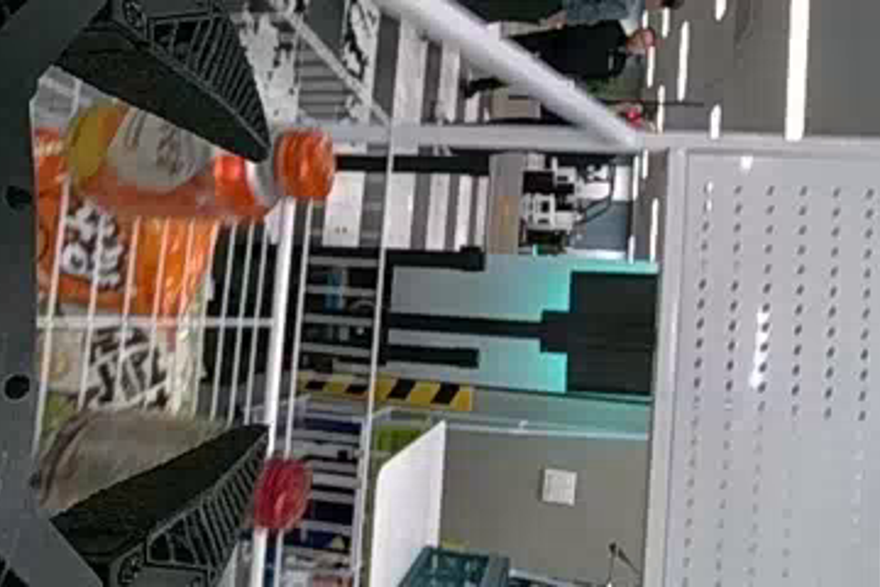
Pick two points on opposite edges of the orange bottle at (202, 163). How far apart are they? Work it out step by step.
True span ≈ 14.3 cm
Opposite edges: (68, 159), (332, 167)
Apparent span = √((332 − 68)² + (167 − 159)²) = 264 px
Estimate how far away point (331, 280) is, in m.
2.326
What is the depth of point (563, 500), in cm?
204.2
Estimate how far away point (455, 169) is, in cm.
169.9
